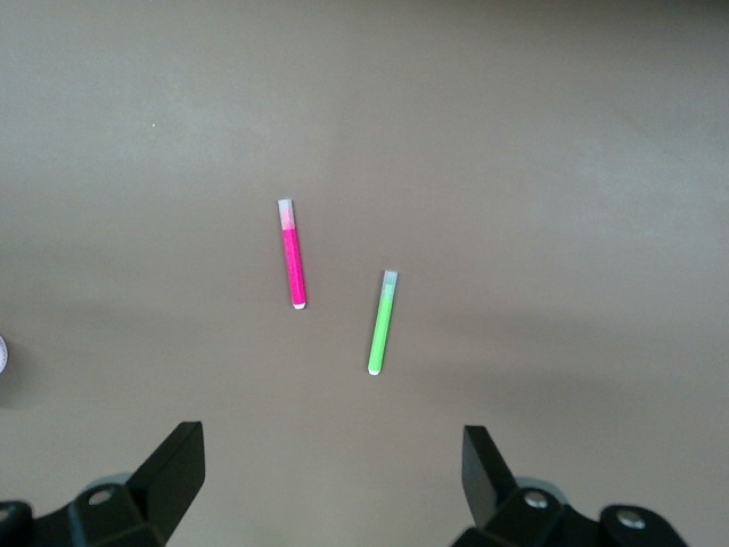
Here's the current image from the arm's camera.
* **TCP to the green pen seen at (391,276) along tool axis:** 37.7 cm.
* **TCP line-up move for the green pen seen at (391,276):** Right by 4.3 cm; up by 1.5 cm.
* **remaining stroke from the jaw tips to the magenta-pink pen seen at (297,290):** 37.4 cm.
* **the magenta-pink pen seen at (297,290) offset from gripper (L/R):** Left by 7.0 cm.
